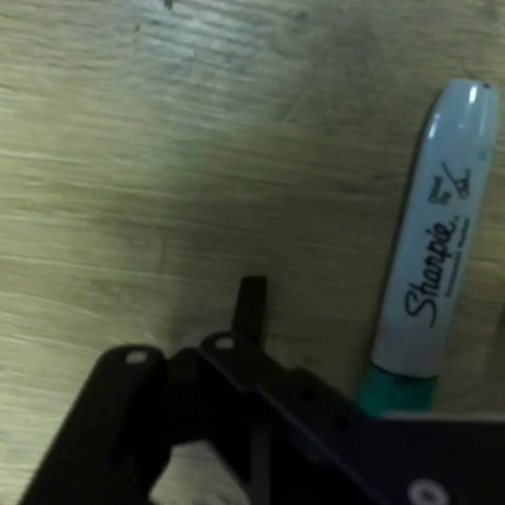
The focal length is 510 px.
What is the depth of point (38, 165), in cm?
15.1
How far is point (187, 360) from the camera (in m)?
0.119
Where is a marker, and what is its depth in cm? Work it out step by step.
Pixel: (431, 254)
Endpoints: (397, 241), (469, 258)
Apparent size = sqrt((469 - 397)^2 + (258 - 241)^2) = 74 px
Physical size ≈ 2.2 cm
Distance = focal length * physical size / apparent size = 510 * 2.2 / 74 = 15.2 cm
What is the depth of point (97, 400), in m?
0.097
